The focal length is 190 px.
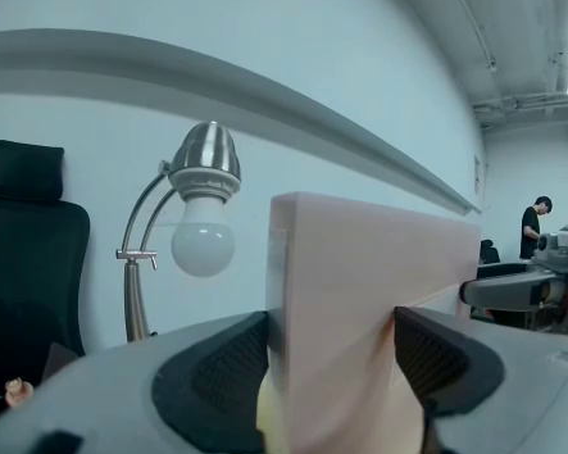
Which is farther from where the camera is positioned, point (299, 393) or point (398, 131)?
point (398, 131)

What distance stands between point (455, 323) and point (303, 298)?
0.059 meters

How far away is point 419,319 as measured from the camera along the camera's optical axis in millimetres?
63

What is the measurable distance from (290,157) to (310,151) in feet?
0.352

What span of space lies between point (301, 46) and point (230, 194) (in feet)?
2.566

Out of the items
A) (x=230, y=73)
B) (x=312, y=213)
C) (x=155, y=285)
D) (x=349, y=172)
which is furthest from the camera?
(x=349, y=172)

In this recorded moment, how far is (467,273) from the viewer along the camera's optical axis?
11.4 centimetres

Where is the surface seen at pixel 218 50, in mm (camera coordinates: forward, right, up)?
(463, -225, 524)

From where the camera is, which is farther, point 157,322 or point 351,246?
point 157,322

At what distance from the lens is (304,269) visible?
71mm

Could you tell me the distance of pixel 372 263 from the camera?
0.080 meters

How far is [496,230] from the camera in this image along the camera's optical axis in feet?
6.409

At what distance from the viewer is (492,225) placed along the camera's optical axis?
6.599 ft

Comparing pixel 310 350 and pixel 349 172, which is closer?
pixel 310 350

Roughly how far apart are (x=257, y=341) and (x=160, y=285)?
70.1 cm

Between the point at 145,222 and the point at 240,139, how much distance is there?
0.430m

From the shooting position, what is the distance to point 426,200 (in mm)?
1353

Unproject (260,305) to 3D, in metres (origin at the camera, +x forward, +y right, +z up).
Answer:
(0.795, -0.103, -0.329)

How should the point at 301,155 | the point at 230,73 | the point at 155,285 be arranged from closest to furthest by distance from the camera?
the point at 230,73 < the point at 155,285 < the point at 301,155

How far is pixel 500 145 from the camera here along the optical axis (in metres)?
1.855

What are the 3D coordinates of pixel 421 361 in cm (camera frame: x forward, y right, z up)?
(5.5, 5.1, -5.5)

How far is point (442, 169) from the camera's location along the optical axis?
118.9cm
